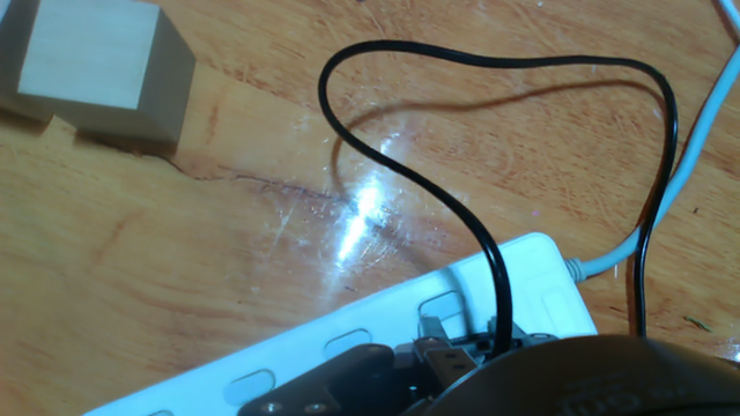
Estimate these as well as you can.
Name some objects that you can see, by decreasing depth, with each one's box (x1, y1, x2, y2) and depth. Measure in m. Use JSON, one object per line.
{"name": "gray block", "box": [0, 0, 53, 121], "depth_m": 0.228}
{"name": "gray block", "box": [18, 0, 195, 142], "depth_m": 0.219}
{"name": "white power strip", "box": [86, 233, 597, 416], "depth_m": 0.199}

